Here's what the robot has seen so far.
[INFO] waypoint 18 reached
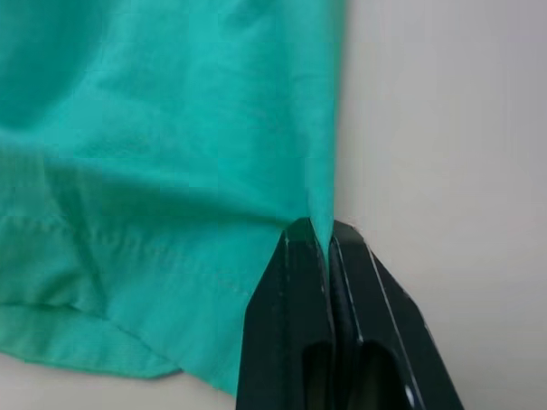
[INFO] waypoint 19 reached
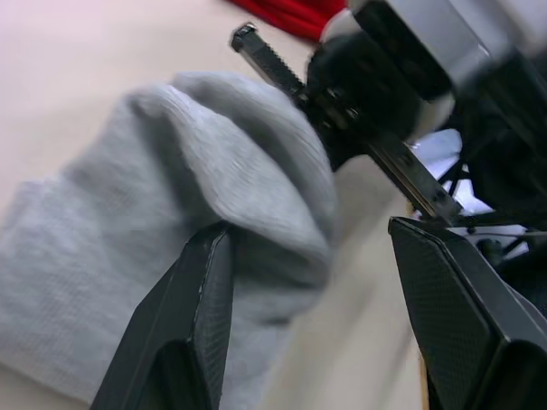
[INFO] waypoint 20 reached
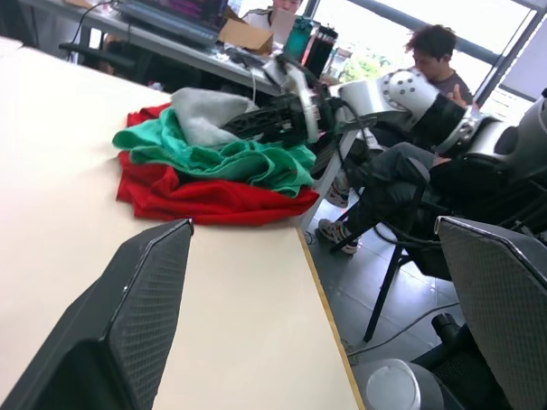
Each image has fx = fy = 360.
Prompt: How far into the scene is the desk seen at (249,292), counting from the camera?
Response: ~292 mm

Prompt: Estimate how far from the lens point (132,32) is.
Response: ~1024 mm

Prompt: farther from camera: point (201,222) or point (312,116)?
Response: point (312,116)

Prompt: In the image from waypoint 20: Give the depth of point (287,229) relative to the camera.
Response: ~392 mm

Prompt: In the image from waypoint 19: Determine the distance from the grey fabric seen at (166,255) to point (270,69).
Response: ~100 mm

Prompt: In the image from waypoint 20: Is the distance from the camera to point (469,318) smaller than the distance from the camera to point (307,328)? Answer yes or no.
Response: yes

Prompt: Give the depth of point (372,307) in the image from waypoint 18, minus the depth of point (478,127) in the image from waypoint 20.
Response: -343 mm

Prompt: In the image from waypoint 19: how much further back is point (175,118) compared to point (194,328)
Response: ~26 mm

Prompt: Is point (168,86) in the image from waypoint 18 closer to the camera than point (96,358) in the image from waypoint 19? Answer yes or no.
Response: no

